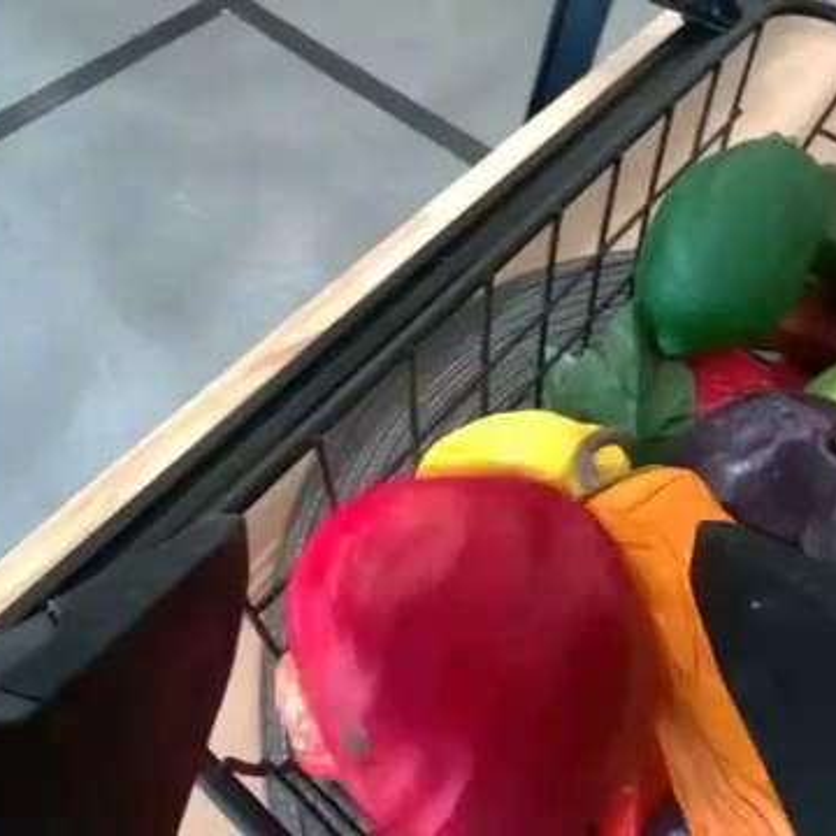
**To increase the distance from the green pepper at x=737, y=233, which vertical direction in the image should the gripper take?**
down

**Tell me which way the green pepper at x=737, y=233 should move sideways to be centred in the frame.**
left

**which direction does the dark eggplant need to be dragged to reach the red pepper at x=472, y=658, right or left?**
left

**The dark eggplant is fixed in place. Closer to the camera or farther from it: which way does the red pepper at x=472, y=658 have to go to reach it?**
farther

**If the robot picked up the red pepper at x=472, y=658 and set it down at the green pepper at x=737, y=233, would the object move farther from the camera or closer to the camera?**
farther

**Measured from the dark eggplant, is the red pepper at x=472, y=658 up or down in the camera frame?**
down

